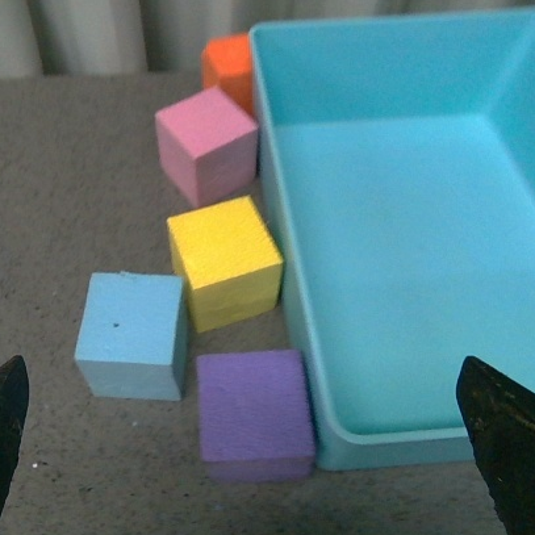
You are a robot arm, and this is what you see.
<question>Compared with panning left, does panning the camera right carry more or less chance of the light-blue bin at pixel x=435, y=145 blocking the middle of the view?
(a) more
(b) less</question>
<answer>a</answer>
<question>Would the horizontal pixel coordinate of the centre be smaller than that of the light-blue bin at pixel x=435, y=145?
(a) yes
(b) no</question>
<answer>a</answer>
